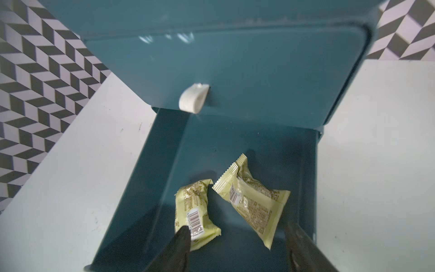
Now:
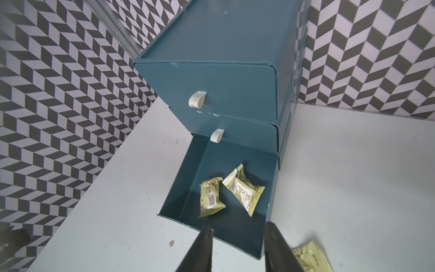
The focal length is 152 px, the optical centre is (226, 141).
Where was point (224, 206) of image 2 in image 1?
[219, 231]
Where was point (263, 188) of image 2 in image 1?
[287, 193]
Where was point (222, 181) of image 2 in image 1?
[213, 186]
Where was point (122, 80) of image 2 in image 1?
[51, 43]
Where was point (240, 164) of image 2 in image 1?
[242, 156]
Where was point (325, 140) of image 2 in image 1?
[371, 107]
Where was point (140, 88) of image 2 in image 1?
[86, 58]
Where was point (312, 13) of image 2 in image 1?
out of view
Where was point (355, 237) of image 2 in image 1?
out of view
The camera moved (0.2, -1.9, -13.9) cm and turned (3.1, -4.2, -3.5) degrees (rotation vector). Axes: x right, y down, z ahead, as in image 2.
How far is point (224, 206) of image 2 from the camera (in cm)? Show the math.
Same point in image 1: (219, 231)
Lens distortion: small, but non-square pixels can throw off triangulation
Depth ~ 29.5 cm
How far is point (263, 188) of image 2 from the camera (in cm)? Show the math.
Same point in image 1: (287, 193)
Lens distortion: small
Corrected for the turn = (287, 193) rotated by (-3.1, 4.2, 3.5) degrees = (298, 208)
Shift in x = 298 - 263 = 35 px
Pixels from centre = 298 - 226 = 72 px
Depth = (focal length * move right - pixels from centre * move ahead) / shift = (152 * 0.2 - 72 * (-13.9)) / 35 = (30.4 - (-1000.8)) / 35 = 1031.2 / 35 = 29.5 cm
